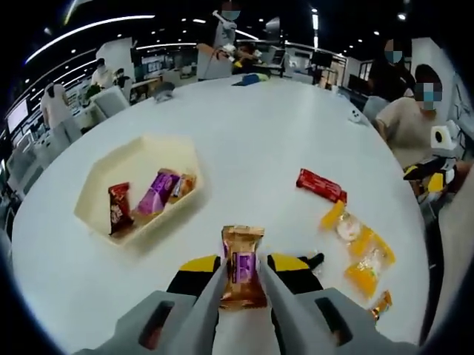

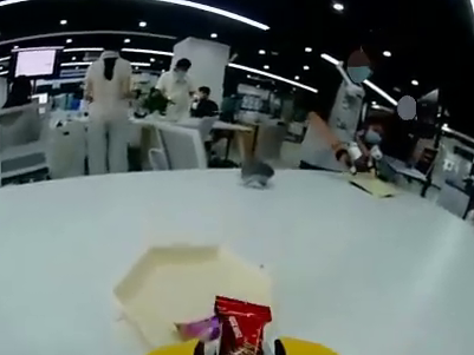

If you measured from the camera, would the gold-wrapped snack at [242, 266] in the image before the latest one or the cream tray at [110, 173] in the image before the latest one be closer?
the gold-wrapped snack

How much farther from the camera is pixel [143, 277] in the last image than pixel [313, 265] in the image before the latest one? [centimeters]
18.9 cm

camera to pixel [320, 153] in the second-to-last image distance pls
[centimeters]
28.8 cm

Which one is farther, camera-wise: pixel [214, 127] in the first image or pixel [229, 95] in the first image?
pixel [229, 95] in the first image

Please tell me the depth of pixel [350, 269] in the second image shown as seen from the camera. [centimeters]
45.2 cm

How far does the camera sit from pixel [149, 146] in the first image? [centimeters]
24.9 cm

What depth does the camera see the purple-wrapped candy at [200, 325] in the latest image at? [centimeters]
24.8 cm

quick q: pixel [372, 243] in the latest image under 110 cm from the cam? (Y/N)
Y

